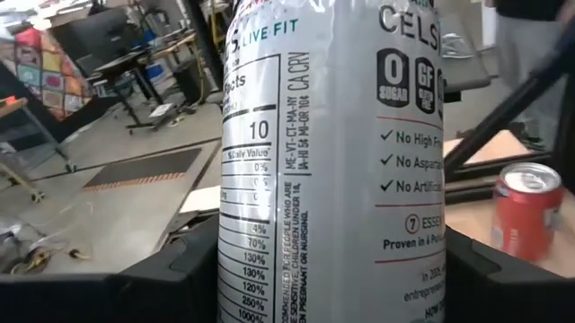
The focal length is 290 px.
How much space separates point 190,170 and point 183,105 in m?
1.767

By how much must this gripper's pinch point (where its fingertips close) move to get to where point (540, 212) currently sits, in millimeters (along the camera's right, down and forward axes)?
(274, 36, 217)

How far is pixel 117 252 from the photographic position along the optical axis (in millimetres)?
2099

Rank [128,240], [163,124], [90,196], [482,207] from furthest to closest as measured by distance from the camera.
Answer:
1. [163,124]
2. [90,196]
3. [128,240]
4. [482,207]

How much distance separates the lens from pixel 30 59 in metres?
4.350

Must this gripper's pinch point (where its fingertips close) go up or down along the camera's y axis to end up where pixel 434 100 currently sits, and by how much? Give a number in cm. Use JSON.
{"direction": "up", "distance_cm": 3.3}

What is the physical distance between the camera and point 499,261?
0.062 m

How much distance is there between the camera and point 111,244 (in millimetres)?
2204

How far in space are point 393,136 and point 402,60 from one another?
0.049 ft

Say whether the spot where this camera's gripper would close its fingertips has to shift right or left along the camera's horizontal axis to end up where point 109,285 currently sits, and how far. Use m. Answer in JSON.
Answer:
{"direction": "left", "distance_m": 0.032}

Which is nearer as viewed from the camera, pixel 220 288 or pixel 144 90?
pixel 220 288

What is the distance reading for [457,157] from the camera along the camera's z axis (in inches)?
17.38

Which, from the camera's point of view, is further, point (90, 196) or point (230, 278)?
point (90, 196)

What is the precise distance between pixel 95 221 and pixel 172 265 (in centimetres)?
303.7

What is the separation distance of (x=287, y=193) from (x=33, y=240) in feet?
11.303

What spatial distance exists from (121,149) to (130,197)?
1.377 meters

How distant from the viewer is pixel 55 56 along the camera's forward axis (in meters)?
4.552

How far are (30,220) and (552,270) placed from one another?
3.937 meters

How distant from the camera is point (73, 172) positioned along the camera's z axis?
11.849 feet

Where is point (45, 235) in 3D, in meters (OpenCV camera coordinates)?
(-2.195, 0.641, 2.582)

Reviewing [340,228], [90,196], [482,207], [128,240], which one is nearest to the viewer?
[340,228]

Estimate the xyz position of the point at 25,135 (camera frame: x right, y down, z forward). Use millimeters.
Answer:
(-3275, -361, 3566)

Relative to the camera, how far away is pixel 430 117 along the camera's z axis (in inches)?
2.37

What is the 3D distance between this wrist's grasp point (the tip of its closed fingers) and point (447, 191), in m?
0.466

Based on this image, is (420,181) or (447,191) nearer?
(420,181)

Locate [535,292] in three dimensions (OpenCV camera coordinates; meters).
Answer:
(0.040, 0.021, 0.047)

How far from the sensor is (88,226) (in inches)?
98.73
